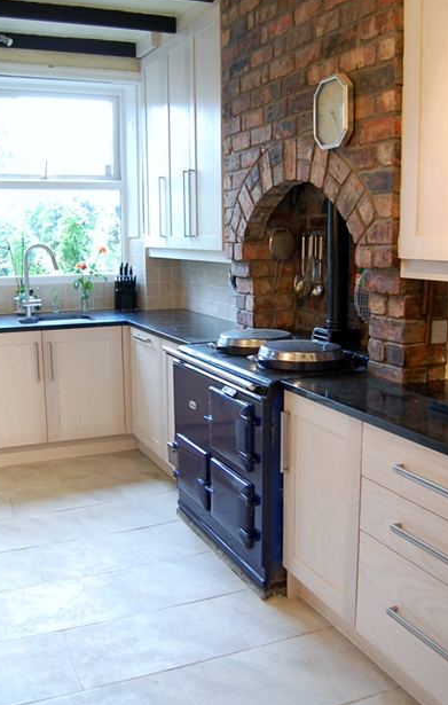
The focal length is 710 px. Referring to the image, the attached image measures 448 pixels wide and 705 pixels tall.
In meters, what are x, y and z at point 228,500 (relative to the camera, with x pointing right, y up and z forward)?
(0.02, -0.57, 2.77)

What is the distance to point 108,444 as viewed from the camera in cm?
447

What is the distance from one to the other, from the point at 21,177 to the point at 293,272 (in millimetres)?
2214

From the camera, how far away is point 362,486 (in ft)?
6.93

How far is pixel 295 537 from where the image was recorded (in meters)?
2.51

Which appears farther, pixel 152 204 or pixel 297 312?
pixel 152 204

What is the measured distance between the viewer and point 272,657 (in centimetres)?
228

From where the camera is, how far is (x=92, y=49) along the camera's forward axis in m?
4.40

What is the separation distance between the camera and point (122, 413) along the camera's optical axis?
4.41 metres

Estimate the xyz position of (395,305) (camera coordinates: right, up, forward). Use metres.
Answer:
(0.57, 0.16, 2.36)

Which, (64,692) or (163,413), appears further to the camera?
(163,413)

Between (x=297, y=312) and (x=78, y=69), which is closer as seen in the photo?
(x=297, y=312)

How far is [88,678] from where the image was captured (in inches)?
86.6

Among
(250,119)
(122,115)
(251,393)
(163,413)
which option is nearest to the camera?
(251,393)

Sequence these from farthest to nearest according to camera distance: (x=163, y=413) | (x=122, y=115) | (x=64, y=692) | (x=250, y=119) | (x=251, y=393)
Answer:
1. (x=122, y=115)
2. (x=163, y=413)
3. (x=250, y=119)
4. (x=251, y=393)
5. (x=64, y=692)

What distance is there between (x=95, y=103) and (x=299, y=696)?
157 inches

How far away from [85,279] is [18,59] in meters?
1.43

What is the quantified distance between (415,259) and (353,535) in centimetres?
87

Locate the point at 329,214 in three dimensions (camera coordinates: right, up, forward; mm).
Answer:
(412, 537, 2781)

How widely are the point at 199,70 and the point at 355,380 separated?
2.02m

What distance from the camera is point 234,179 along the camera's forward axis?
11.0ft

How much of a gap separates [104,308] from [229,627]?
9.64 ft

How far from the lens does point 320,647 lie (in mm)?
2330
